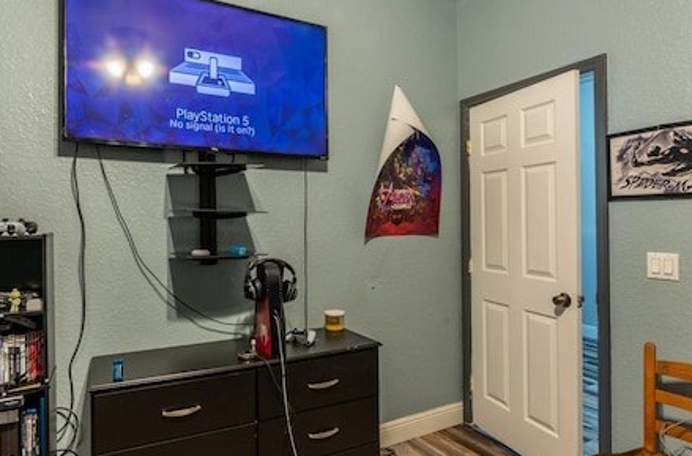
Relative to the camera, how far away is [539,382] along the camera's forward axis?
256 cm

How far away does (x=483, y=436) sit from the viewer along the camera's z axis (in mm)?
2938

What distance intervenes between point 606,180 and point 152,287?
7.36ft

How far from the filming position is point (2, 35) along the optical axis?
1720mm

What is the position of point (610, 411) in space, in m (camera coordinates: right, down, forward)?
(1.27, 0.88, 2.31)

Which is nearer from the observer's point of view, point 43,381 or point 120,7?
point 43,381

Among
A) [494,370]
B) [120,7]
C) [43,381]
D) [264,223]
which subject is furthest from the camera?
[494,370]

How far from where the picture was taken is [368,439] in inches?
84.1

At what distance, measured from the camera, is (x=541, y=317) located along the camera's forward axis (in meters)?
2.54

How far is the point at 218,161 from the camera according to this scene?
7.15ft

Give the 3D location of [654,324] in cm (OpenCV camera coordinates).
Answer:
(137, 43, 214)

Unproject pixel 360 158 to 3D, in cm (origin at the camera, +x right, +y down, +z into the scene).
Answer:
(7, -41, 265)

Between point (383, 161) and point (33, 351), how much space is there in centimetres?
197

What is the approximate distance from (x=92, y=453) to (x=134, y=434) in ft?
0.49

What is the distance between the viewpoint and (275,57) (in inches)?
89.6

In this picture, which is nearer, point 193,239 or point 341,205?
point 193,239

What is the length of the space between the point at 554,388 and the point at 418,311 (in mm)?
825

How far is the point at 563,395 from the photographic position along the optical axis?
95.3 inches

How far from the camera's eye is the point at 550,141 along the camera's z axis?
2442 millimetres

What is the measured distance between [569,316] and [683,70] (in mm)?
1212

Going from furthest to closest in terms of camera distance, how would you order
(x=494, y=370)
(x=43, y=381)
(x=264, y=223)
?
(x=494, y=370) > (x=264, y=223) > (x=43, y=381)

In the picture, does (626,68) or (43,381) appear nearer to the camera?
(43,381)

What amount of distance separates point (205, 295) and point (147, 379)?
1.91 feet
